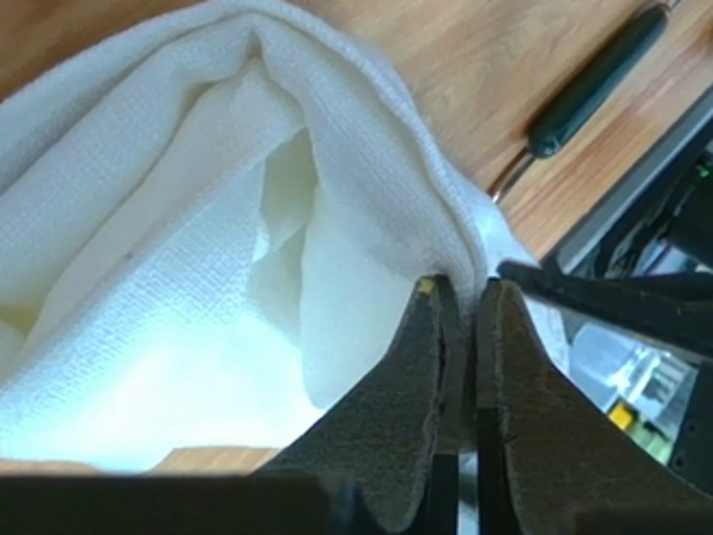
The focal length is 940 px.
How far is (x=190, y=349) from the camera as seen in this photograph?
15.5 centimetres

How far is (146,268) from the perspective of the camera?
0.144 meters

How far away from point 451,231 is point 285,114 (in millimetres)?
33

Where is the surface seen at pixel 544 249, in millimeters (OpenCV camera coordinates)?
(91, -9, 442)

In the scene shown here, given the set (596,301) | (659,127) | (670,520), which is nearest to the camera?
(670,520)

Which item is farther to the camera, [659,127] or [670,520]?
[659,127]

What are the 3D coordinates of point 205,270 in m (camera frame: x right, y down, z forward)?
(-0.023, 0.000, 0.150)

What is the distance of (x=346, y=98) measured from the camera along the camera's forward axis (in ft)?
0.485

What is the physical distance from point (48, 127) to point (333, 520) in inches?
4.73

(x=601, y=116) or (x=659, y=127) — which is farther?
(x=659, y=127)

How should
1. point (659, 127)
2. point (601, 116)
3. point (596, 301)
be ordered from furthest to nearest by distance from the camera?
point (659, 127) > point (601, 116) > point (596, 301)

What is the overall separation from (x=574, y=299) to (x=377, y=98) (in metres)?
0.078

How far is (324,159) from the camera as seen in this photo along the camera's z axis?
5.95 inches

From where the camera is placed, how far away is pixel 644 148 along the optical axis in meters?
0.491

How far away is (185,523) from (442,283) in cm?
10.8

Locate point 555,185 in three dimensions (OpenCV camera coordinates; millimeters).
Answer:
(86, -35, 393)

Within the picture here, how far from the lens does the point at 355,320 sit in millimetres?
163

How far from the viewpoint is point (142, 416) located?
0.157 metres

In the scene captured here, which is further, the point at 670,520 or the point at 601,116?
the point at 601,116

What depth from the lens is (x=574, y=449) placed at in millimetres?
82

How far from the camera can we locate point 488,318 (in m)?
0.125

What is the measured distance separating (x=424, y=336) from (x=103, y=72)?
6.6cm
